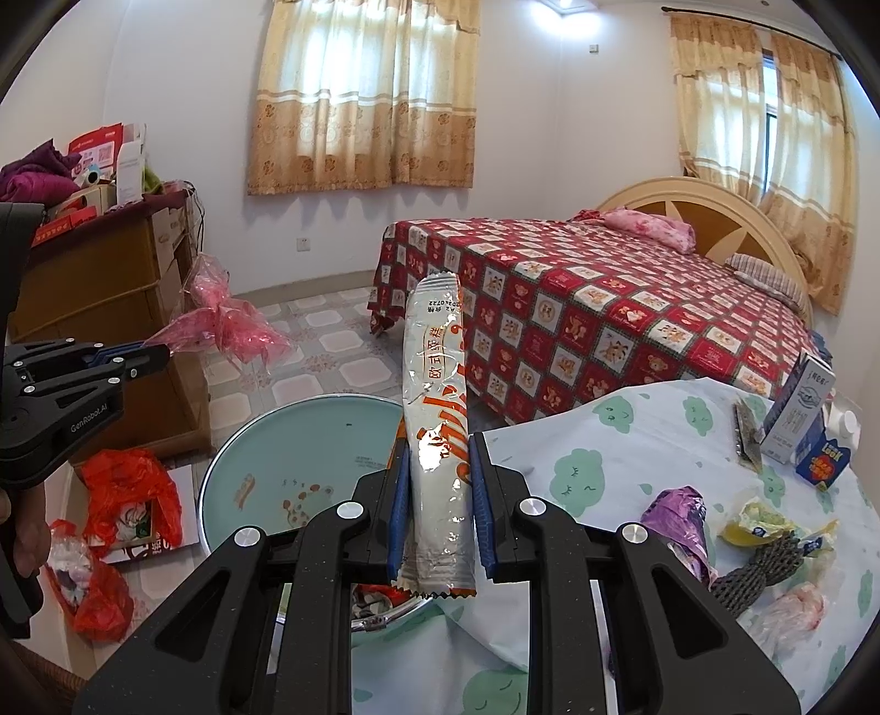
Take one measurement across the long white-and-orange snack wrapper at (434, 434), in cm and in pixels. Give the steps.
True size ~ 2.2 cm
Edges: (405, 436), (468, 433)
Size in the image = sqrt((468 - 405)**2 + (436 - 433)**2) = 63 px
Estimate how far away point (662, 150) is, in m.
1.76
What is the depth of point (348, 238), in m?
2.05
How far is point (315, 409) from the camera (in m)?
0.32
